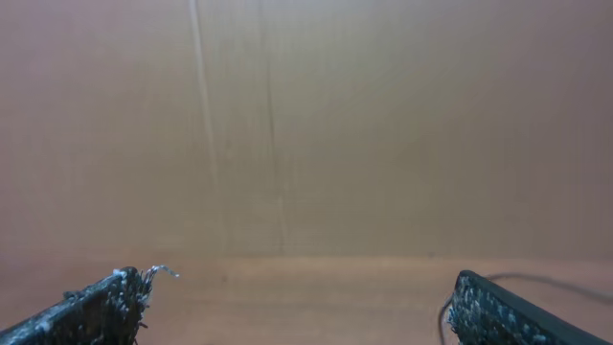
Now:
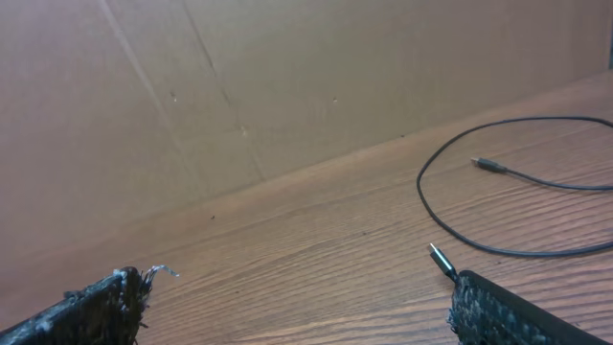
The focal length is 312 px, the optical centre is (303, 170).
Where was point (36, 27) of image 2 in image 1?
[138, 58]
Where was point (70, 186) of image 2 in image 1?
[102, 195]
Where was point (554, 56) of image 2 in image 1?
[603, 228]
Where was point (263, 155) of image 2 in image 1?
[291, 229]
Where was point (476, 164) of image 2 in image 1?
hidden
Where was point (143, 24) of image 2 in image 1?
[227, 82]
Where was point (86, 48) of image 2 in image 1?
[170, 86]
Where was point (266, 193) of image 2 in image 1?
[283, 268]
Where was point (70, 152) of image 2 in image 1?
[116, 166]
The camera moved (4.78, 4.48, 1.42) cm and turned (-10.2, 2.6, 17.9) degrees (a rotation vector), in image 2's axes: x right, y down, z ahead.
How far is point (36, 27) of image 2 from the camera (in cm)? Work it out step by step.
Match in image 1: (138, 58)
Lens distortion: small
Corrected for the turn = (138, 58) rotated by (10.2, -2.6, -17.9) degrees = (69, 54)
Shift in x = 69 - 36 = 33 px
Pixels from centre = 69 - 303 = -234 px
Depth = (focal length * move right - pixels from centre * move ahead) / shift = (312 * 4.78 - (-234) * 1.42) / 33 = (1491.36 - (-332.28)) / 33 = 1823.64 / 33 = 55.3 cm
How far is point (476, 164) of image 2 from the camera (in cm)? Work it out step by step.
Match in image 1: hidden, so can't triangulate
Depth ≈ 44.0 cm
